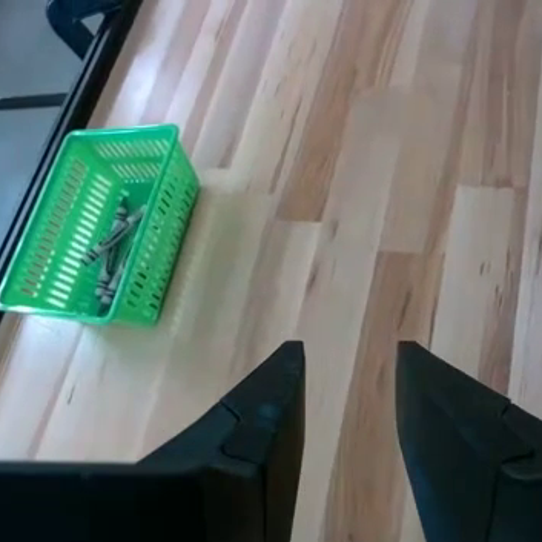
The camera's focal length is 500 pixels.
How far is the green bin from me, looking through this camera? Measure in mm. Roughly is fine. Answer: Maybe 411 millimetres.
Teleop here, how wide is the green bin so I can set the jaws? Measure in mm. Roughly is fine. Answer: The green bin: about 116 millimetres.
